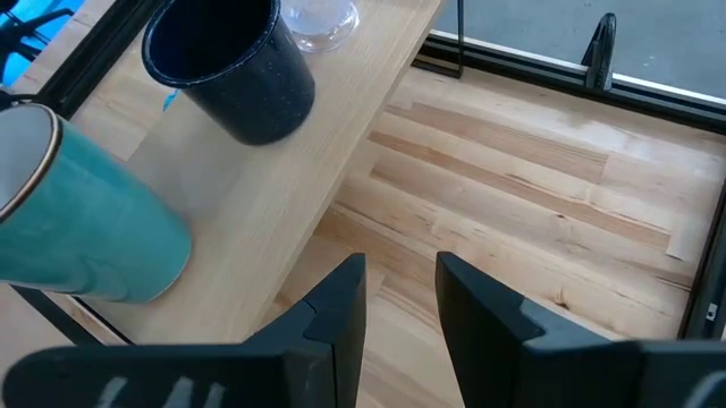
- Which sits nearest the claw tips: the black speckled mug at (222, 54) or the teal mug at (96, 239)?
- the teal mug
- How far must the end effector travel sideways and vertically to aim directly at the thin gold-edged lip?
- 17.7 cm to the left, 2.2 cm up
- How far must the end effector move forward until its tips are level with the thin gold-edged lip?
- ~9.7 cm
